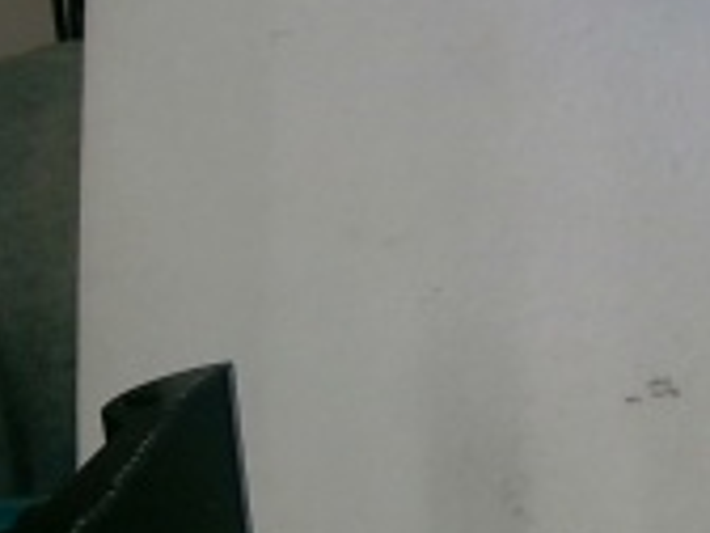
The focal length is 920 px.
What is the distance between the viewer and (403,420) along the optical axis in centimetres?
25.7

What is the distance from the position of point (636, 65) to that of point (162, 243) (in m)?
0.160

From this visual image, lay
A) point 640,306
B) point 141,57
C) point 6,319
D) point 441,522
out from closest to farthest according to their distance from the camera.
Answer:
point 441,522
point 640,306
point 141,57
point 6,319

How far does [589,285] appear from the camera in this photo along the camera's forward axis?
0.881ft

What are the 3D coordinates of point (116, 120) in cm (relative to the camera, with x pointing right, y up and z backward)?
(-7.1, 4.4, -30.3)

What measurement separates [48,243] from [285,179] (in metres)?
0.145

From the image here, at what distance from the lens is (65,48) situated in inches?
17.77

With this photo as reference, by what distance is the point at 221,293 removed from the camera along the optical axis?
0.277 metres

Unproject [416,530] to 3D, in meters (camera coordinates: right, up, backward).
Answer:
(0.017, -0.071, -0.244)

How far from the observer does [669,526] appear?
0.779ft

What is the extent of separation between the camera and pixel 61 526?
0.072m

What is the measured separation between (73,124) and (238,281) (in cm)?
17.2

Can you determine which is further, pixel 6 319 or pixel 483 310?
pixel 6 319

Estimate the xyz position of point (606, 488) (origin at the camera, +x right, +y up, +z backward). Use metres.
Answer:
(0.070, -0.061, -0.244)

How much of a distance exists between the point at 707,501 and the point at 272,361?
12.9 cm

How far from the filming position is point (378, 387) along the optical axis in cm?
26.1

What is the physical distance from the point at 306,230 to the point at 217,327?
39mm

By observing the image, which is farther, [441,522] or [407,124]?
[407,124]

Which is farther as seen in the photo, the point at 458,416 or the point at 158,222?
the point at 158,222

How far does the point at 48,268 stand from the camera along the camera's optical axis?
1.285 feet

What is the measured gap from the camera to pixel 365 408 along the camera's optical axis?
0.259 metres

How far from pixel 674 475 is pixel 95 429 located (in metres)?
0.160

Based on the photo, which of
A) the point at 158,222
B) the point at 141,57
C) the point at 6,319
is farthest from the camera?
the point at 6,319
